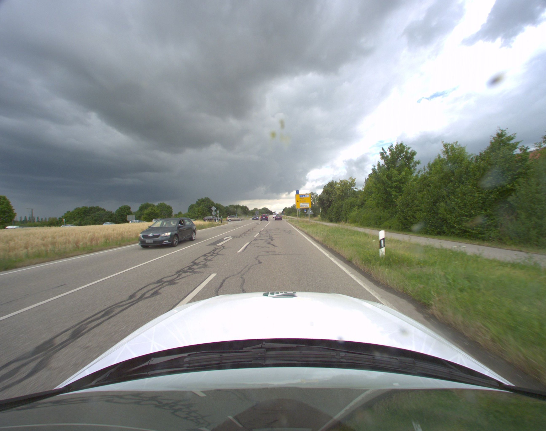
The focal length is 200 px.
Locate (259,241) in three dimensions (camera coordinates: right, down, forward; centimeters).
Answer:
(-96, 152, 1148)

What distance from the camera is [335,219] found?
33.0 m

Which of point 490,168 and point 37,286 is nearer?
point 37,286

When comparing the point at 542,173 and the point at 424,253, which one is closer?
the point at 424,253

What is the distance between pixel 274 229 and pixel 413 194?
1202 centimetres

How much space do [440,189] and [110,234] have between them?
20.8m

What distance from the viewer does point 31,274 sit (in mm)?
5804

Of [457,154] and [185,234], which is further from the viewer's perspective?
[457,154]

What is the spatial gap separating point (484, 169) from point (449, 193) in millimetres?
2355

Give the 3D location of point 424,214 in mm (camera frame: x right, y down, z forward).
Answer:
(9384, 34, 12967)

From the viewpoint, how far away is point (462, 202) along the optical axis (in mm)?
10727

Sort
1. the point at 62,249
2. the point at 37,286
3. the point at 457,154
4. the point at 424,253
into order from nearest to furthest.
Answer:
the point at 37,286
the point at 424,253
the point at 62,249
the point at 457,154

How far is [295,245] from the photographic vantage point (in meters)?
9.88

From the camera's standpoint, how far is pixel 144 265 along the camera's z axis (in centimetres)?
640

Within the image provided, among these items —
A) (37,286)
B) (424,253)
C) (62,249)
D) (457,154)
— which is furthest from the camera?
(457,154)

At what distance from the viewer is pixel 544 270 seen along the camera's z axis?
4297 millimetres

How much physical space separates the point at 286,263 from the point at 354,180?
3204cm

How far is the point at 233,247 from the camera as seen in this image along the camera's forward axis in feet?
31.1

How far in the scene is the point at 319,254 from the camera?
298 inches

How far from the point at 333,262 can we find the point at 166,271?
4844mm

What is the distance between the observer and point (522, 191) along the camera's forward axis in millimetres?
8358

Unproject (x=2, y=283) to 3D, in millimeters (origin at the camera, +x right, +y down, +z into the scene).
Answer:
(-6664, 1667, 4962)

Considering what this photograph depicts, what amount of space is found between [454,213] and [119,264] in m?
16.0
